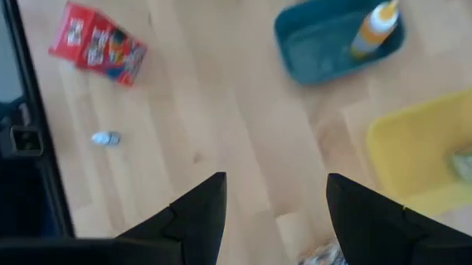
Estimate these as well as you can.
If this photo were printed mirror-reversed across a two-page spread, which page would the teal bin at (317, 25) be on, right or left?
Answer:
left
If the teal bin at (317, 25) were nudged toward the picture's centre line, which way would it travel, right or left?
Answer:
left
